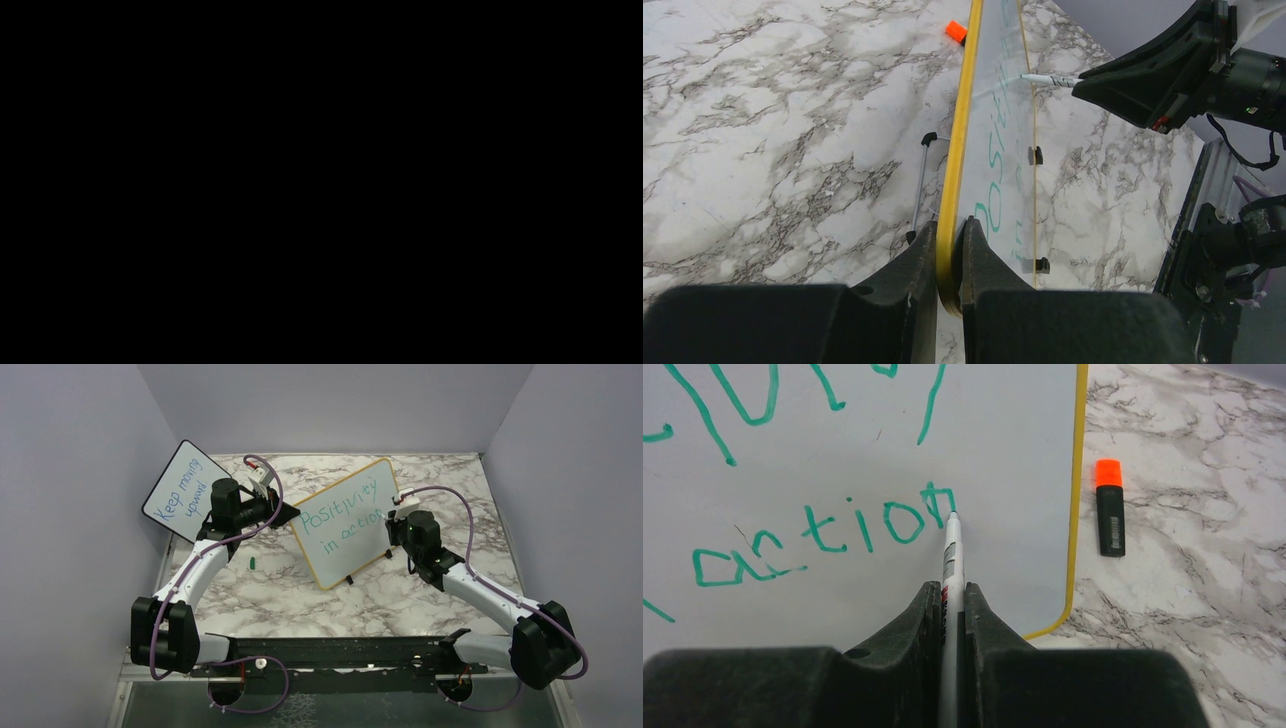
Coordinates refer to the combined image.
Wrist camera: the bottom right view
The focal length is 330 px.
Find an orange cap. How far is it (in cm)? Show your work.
Position in the image: (1109, 474)
Opposite edges: (1096, 473), (1120, 472)
Span in pixels = sqrt((1120 - 1096)^2 + (473 - 472)^2) = 24 px
Physical span: about 2.5 cm
Depth = focal length * physical span / span in pixels = 330 * 2.5 / 24 = 34.4 cm
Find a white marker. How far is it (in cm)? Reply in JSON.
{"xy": [950, 549], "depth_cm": 16.4}
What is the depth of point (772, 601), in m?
0.192
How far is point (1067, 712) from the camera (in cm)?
3.0
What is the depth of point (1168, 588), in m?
0.320
